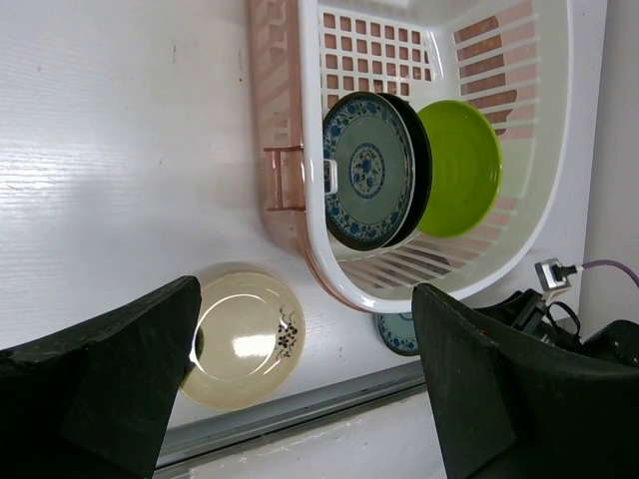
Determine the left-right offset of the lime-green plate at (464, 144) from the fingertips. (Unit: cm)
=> Right: 15.9 cm
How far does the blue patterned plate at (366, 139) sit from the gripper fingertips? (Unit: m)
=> 0.256 m
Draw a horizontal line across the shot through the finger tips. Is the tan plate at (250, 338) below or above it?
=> Below
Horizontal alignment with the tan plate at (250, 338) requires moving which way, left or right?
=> Left
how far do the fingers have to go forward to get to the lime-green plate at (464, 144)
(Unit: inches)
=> 10.5 in
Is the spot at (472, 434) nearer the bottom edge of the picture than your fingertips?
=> Yes
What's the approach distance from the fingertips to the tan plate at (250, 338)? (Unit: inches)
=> 4.4 in
